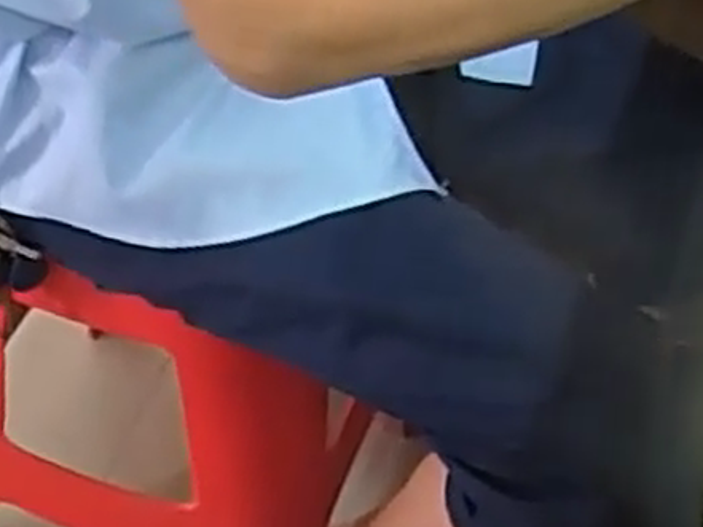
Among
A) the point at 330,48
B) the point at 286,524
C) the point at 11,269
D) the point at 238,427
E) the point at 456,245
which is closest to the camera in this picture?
the point at 330,48

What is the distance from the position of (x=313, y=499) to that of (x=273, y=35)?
1.859ft

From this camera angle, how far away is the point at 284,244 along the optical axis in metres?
0.637

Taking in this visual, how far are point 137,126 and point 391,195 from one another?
0.145 metres

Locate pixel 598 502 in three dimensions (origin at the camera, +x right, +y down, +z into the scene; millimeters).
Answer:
(136, 132, 657)

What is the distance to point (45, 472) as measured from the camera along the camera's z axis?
3.007ft

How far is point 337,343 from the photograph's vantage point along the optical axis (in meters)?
0.658

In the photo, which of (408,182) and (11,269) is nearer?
(408,182)

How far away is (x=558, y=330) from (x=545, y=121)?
21.6 centimetres

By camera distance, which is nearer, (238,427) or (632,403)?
(632,403)

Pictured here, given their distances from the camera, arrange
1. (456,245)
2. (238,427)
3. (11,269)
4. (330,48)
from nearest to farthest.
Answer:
1. (330,48)
2. (456,245)
3. (11,269)
4. (238,427)

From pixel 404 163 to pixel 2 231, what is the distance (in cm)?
24.8

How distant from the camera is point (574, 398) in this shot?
0.613 m

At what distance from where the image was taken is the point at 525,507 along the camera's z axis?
698mm

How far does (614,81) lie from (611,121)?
0.032m

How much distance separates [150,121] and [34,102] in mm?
75

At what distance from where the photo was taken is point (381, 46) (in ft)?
1.567

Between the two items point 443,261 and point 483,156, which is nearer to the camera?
point 443,261

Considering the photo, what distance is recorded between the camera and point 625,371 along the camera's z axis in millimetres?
602

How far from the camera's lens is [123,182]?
0.656 meters

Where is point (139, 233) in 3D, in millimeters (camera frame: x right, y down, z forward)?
(-118, -17, 658)

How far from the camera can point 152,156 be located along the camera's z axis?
25.54 inches

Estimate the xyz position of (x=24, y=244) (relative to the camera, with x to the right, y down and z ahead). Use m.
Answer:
(-0.201, -0.012, 0.727)
